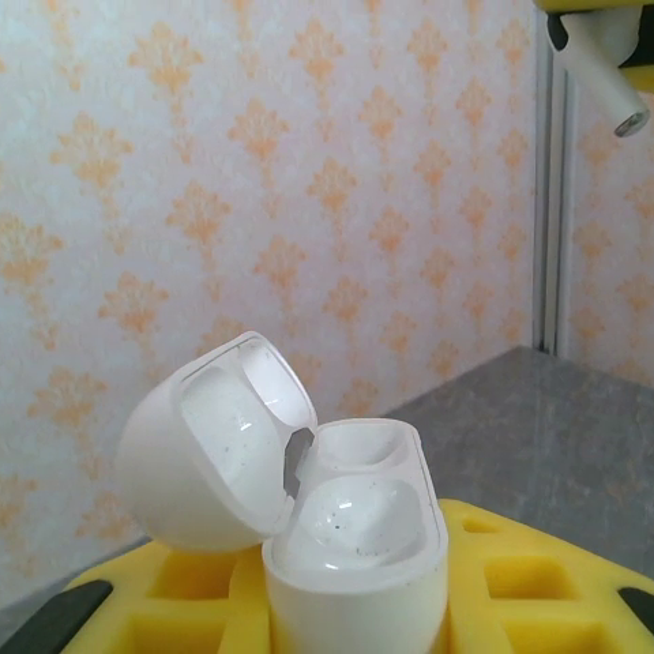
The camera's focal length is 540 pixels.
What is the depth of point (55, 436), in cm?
44.1
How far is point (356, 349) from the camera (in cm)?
61.6
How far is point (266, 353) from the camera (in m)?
0.10
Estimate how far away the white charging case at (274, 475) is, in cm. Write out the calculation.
Real size: about 4.3 cm
Edge pixels: (166, 379), (440, 622)
Size in pixels = sqrt((440 - 166)^2 + (622 - 379)^2) = 366 px
Depth = focal length * real size / size in pixels = 540 * 4.3 / 366 = 6.3 cm
